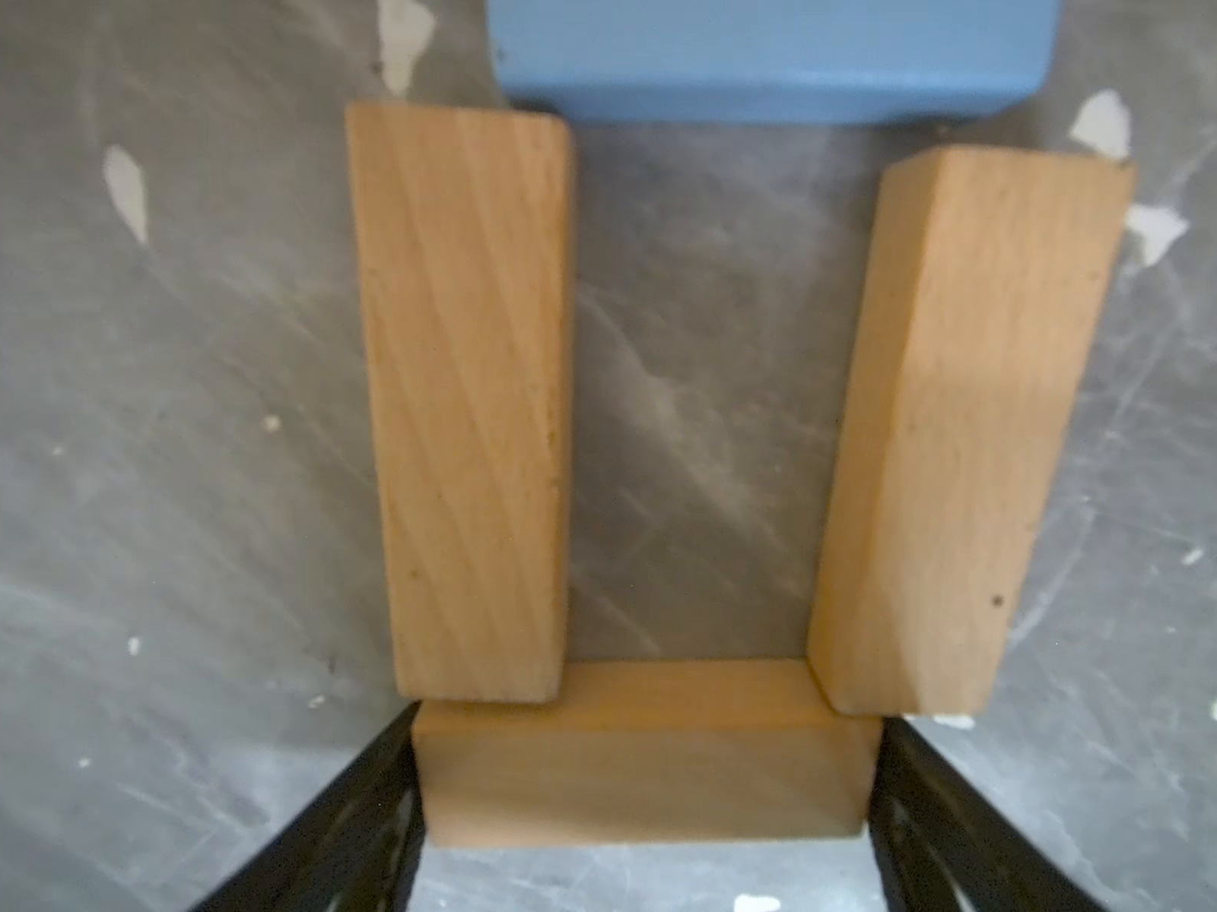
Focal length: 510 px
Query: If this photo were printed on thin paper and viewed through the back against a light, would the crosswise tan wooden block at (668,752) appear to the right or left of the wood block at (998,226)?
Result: right
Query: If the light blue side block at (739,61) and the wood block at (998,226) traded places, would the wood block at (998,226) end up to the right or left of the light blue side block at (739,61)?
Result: left
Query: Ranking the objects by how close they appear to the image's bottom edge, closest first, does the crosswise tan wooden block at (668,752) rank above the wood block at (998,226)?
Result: yes
